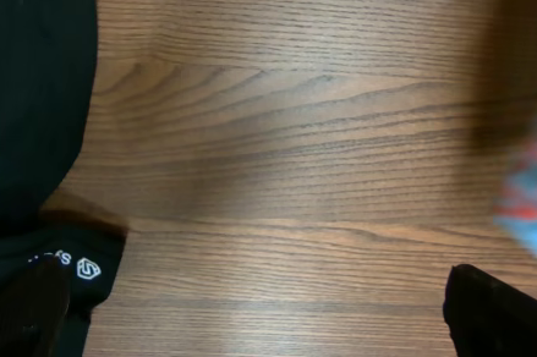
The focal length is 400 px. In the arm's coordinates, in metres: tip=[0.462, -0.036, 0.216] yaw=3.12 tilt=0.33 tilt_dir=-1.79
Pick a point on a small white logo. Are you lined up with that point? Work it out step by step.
Small white logo: at (88, 270)
Spot straight below the gripper: (239, 142)
Offset right in the image ≈ -0.119 m
Offset up in the image ≈ -0.101 m
Image right, in the arm's axes = (cos(yaw), sin(yaw)) = (cos(3.12), sin(3.12)) = (-1.000, 0.022)
Image up, in the arm's axes = (-sin(yaw), cos(yaw)) = (-0.022, -1.000)
Move = offset right * image right + offset up * image up = -0.119 * (-1.000, 0.022) + (-0.101) * (-0.022, -1.000) = (0.121, 0.098) m
Target = tip + move = (0.462, -0.036) + (0.121, 0.098) = (0.583, 0.062) m
Length of the move = sqrt(0.121^2 + 0.098^2) = 0.156 m
Lined up (within 0.02 m)? 0.156 >= 0.02, so no
